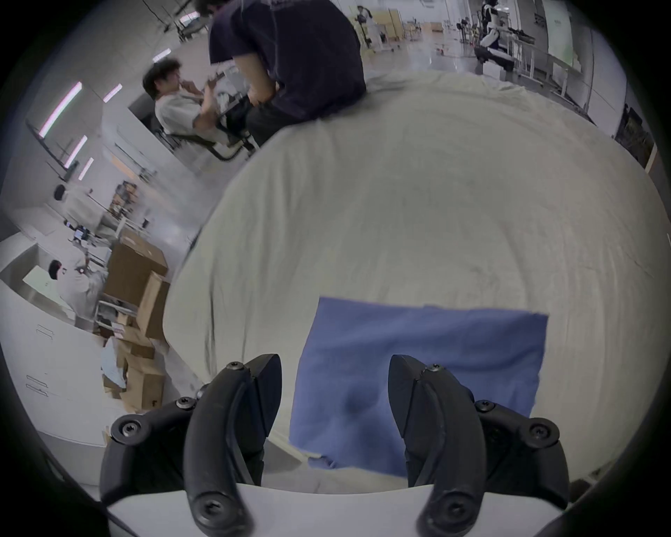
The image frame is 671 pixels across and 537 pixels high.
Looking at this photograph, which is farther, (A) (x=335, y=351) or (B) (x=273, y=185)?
(B) (x=273, y=185)

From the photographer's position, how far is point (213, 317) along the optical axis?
29.0 centimetres

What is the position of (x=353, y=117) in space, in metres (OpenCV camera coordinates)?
(0.046, -0.393, 0.419)

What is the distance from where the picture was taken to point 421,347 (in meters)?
0.182

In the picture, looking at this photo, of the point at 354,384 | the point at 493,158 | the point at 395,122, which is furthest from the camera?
the point at 395,122

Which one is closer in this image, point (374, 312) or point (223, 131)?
point (374, 312)

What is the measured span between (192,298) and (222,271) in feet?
0.333

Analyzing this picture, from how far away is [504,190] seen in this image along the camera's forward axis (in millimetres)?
217

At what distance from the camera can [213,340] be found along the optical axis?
0.897 ft

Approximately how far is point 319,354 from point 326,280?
0.309 feet

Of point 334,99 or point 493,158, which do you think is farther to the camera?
point 334,99

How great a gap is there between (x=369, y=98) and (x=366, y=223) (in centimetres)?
50.0

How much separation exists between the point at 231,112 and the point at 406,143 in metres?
0.754

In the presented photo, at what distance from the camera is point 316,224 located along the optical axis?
293mm

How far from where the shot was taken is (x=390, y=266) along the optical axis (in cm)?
23.6

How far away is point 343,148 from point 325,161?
5.5cm

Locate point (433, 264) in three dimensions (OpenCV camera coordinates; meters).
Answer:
(0.117, -0.006, 0.220)

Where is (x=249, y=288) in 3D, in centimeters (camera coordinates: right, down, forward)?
(-13.1, 2.9, 28.2)

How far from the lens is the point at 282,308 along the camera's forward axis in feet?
0.841

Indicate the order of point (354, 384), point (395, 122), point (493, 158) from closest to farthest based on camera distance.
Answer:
point (354, 384) < point (493, 158) < point (395, 122)

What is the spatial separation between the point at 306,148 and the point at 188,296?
40.8 cm

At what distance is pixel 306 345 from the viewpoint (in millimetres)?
219

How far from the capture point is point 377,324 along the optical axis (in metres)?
0.204
